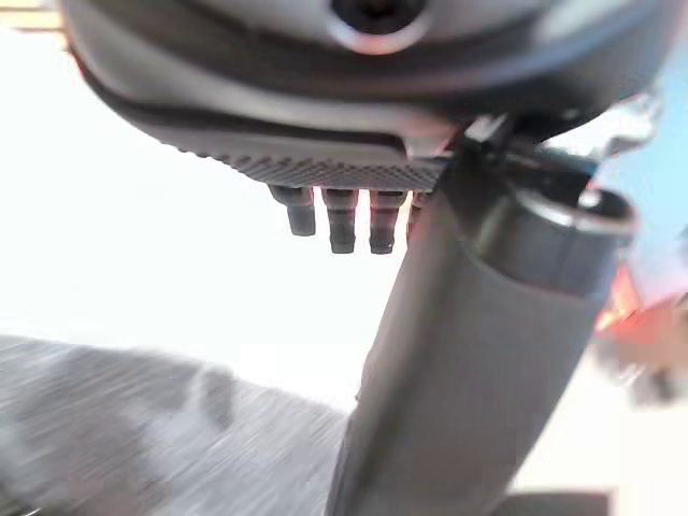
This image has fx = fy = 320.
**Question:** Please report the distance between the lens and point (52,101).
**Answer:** Somewhere near 0.482 meters.

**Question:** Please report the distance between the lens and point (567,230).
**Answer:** Somewhere near 0.050 meters.

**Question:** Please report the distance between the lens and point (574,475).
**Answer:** Somewhere near 0.315 meters.

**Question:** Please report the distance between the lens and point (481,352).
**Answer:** Somewhere near 0.061 meters.

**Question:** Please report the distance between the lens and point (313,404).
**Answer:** Somewhere near 0.543 meters.

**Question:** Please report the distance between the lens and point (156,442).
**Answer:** Somewhere near 0.403 meters.

